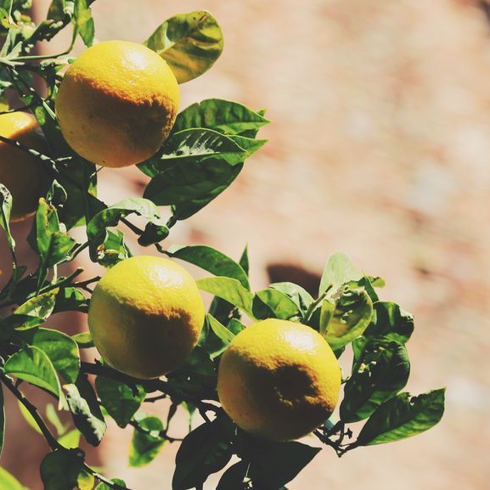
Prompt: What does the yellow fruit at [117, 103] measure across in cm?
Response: Roughly 7.0 cm.

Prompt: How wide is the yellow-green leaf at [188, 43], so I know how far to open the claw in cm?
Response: Roughly 3.9 cm.

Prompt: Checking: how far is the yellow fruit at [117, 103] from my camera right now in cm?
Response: Roughly 80.5 cm.

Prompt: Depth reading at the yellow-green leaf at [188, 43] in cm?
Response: Roughly 89.5 cm.

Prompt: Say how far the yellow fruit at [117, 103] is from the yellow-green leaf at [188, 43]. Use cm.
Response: Roughly 10.6 cm.

